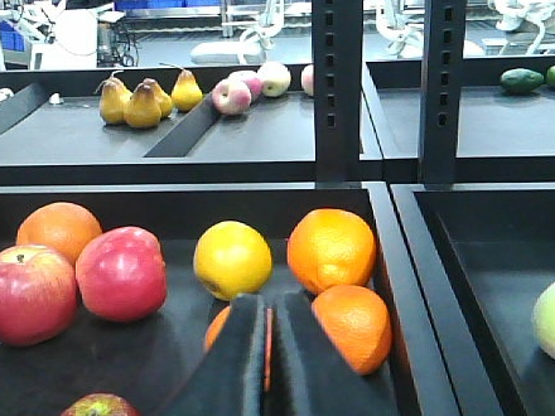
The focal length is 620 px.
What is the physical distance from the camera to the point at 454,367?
1.476ft

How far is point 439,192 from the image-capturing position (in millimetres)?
746

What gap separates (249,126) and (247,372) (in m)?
1.187

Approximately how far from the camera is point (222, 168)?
87.7 centimetres

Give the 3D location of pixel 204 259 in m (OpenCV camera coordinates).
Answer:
(-0.073, 0.052, 0.633)

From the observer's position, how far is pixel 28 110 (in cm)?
142.7

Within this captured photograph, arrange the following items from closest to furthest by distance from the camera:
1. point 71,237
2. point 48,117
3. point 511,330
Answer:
point 511,330, point 71,237, point 48,117

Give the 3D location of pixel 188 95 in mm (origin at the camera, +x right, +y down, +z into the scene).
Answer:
(-196, -250, 1371)

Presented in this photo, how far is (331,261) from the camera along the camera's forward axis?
617 millimetres

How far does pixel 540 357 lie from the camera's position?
0.566 metres

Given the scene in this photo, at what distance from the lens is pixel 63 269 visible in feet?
1.956

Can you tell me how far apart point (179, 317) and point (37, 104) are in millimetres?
1026

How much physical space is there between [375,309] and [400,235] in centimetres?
14.0

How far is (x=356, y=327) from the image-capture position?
513 mm

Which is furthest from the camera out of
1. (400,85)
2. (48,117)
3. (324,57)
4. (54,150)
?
(400,85)

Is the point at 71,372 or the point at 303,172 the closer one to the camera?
the point at 71,372

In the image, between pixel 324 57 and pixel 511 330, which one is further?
pixel 324 57

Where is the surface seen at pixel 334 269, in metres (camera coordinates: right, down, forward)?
(0.056, 0.060, 0.617)

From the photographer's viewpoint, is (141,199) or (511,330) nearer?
(511,330)

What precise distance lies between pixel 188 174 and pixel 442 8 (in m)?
0.401

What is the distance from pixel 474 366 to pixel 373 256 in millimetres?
205

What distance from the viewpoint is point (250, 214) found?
79.0cm

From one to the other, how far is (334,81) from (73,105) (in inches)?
36.58
